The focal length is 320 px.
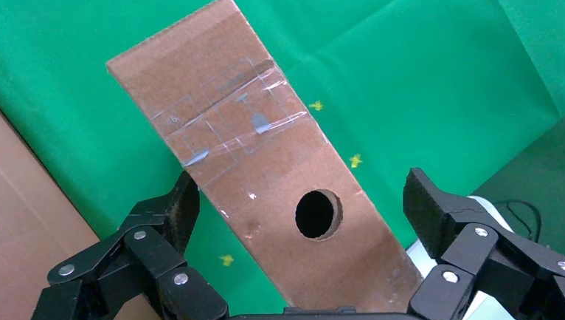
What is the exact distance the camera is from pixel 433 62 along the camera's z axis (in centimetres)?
39.6

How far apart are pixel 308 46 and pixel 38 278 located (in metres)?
0.33

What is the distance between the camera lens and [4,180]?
24.3cm

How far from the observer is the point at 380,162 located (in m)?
0.38

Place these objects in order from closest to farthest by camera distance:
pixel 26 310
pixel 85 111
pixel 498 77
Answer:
pixel 26 310, pixel 85 111, pixel 498 77

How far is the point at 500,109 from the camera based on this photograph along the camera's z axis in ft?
1.39

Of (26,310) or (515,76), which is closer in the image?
(26,310)

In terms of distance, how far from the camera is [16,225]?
243mm

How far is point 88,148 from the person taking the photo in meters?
0.32

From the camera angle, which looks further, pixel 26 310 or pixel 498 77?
pixel 498 77

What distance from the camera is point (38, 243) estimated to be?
0.25 metres

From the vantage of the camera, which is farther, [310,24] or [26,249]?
[310,24]

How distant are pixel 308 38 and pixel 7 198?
1.038 feet

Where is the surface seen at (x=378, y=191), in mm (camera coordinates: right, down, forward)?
(115, 38, 383)

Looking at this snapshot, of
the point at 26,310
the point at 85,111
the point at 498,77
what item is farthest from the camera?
the point at 498,77

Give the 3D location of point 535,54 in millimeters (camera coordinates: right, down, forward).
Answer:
(339, -142, 431)

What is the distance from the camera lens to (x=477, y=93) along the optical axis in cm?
41.2

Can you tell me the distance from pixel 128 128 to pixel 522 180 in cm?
51.3

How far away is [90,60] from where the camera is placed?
31.5cm

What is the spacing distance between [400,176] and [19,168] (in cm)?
38.4

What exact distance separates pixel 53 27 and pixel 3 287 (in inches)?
9.24

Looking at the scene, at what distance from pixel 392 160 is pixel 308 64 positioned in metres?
0.15

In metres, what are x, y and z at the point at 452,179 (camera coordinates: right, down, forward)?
(0.217, 0.024, 0.409)
